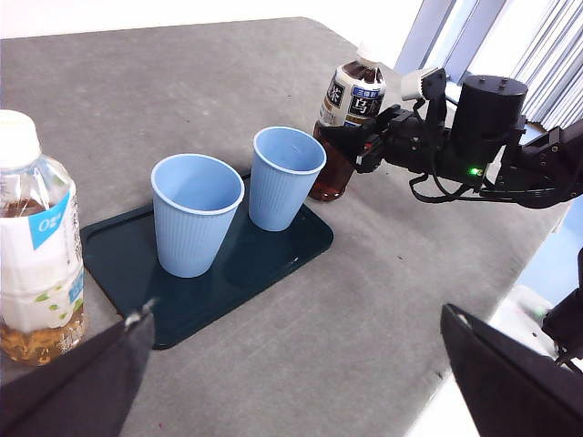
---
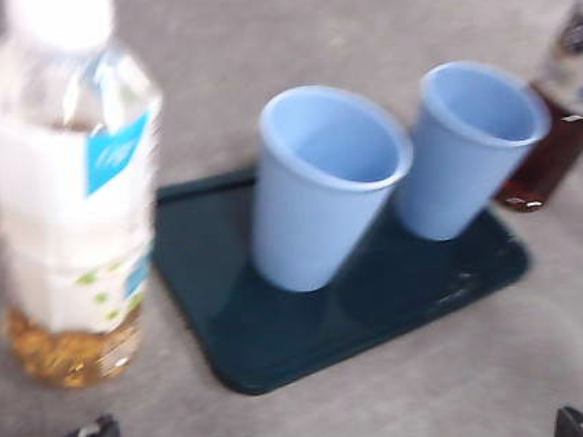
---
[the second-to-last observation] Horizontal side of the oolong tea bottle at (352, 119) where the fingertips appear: left
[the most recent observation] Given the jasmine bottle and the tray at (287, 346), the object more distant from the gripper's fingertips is the tray.
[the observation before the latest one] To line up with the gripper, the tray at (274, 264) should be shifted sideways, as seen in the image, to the right.
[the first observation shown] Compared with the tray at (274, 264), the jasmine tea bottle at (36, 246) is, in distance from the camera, closer.
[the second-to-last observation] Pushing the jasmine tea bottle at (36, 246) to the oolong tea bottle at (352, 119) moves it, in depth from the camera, farther
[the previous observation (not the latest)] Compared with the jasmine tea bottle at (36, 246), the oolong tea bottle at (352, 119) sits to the right in the photo.
